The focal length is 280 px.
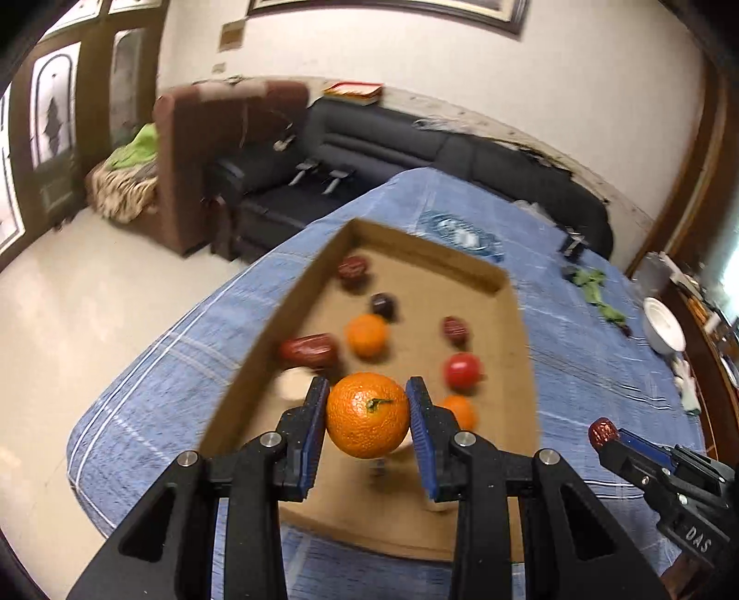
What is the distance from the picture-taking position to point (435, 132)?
1.172 m

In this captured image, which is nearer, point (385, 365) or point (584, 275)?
point (385, 365)

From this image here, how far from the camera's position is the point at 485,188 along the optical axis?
3.911ft

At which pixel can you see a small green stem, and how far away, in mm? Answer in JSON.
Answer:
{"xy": [372, 404], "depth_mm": 99}

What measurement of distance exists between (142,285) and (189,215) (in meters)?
0.451

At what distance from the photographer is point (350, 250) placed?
0.326 m

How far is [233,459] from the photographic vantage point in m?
0.072

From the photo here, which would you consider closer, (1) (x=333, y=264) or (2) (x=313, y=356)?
(2) (x=313, y=356)

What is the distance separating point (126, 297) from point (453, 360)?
1578mm

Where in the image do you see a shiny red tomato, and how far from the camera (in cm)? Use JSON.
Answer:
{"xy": [463, 369], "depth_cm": 20.8}

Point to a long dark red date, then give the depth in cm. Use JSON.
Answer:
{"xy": [308, 350], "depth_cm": 18.8}

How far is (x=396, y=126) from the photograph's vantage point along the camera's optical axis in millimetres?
1207

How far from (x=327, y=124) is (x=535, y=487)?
5.486 ft

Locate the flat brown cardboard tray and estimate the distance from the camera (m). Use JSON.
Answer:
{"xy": [523, 350], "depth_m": 0.230}

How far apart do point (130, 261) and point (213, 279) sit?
0.649 meters

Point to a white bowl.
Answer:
[665, 323]

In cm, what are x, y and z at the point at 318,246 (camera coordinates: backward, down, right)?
(-31.7, -7.4, -5.7)

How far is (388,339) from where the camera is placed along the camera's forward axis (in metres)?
0.242

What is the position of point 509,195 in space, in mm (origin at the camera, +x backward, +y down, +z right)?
(-1169, -553, 679)

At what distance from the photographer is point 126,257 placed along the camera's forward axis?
1.253 metres

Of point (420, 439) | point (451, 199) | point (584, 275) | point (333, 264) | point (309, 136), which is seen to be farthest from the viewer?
point (309, 136)

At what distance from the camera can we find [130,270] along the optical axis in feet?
3.923
